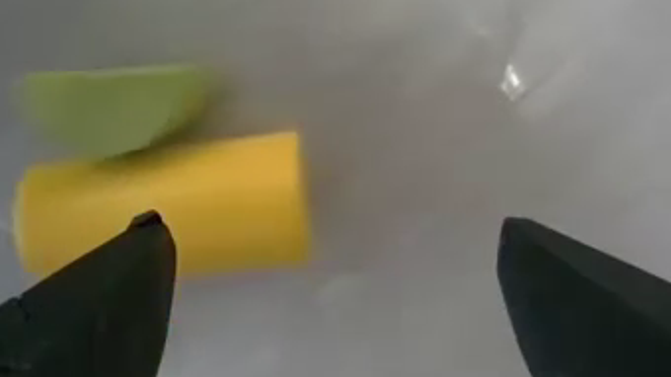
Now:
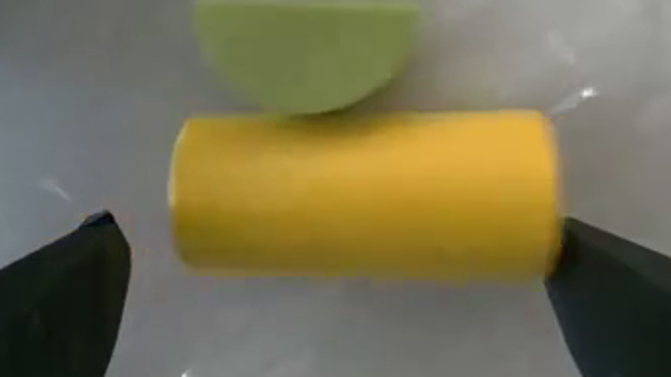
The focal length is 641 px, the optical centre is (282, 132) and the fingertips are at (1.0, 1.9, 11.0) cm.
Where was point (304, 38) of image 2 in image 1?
[108, 99]
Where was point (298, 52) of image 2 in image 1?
[105, 110]
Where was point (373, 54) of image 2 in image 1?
[159, 106]
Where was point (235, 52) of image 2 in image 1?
[58, 116]
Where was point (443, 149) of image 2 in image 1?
[216, 173]
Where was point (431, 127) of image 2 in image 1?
[209, 155]
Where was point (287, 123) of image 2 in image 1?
[100, 166]
